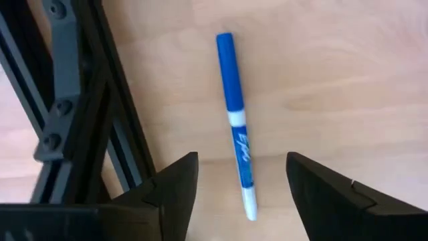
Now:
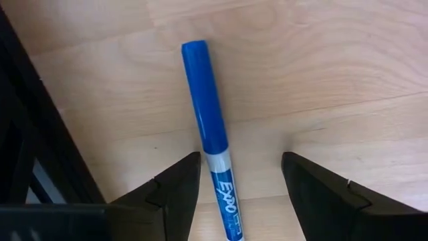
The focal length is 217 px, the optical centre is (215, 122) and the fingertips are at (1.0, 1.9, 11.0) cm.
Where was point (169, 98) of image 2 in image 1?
[205, 75]
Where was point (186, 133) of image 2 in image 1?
[215, 101]
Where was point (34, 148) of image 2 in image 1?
[114, 108]
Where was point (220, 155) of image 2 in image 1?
[239, 115]
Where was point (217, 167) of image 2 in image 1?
[236, 124]
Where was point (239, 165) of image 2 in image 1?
[254, 129]
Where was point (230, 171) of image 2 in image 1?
[245, 128]
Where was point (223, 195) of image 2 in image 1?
[240, 146]
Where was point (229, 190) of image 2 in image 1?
[245, 142]
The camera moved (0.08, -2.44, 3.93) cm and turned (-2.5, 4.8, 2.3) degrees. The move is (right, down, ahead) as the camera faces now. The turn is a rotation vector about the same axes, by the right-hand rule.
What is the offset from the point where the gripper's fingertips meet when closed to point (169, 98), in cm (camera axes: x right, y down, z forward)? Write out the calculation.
In image 1: (205, 75)
Lens distortion: small
Without the rotation = (205, 75) rotated by (2.5, -4.8, -2.3) degrees = (184, 65)
Parallax in y = 65 - 98 = -33 px
Pixels from centre = 65 - 122 = -57 px
Depth = (focal length * move down - pixels from centre * move ahead) / parallax = (217 * (-2.44) - (-57) * 3.93) / (-33) = (-529.48 - (-224.01)) / (-33) = -305.47 / (-33) = 9.3 cm
Right of the camera = (x - centre x) * depth / focal length = (169 - 215) * 9.3 / 217 = -2.0 cm
Down from the camera = (y - centre y) * depth / focal length = (98 - 122) * 9.3 / 217 = -1.0 cm
From the fingertips = (right, down, depth) - fingertips = (-2.0, -1.0, 9.3) - (1.0, 1.9, 11.0) = (-3.0, -2.9, -1.7) cm
Would the fingertips close on that exact spot? no
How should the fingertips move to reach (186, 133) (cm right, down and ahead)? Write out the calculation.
In image 1: (215, 101)
Lens distortion: small
Without the rotation = (215, 101) rotated by (2.5, -4.8, -2.3) degrees = (196, 92)
Parallax in y = 92 - 133 = -41 px
Pixels from centre = 92 - 122 = -30 px
Depth = (focal length * move down - pixels from centre * move ahead) / parallax = (217 * (-2.44) - (-30) * 3.93) / (-41) = (-529.48 - (-117.9)) / (-41) = -411.58 / (-41) = 10.0 cm
Right of the camera = (x - centre x) * depth / focal length = (186 - 215) * 10.0 / 217 = -1.3 cm
Down from the camera = (y - centre y) * depth / focal length = (133 - 122) * 10.0 / 217 = 0.5 cm
From the fingertips = (right, down, depth) - fingertips = (-1.3, 0.5, 10.0) - (1.0, 1.9, 11.0) = (-2.3, -1.4, -1.0) cm
Would the fingertips close on that exact spot? maybe
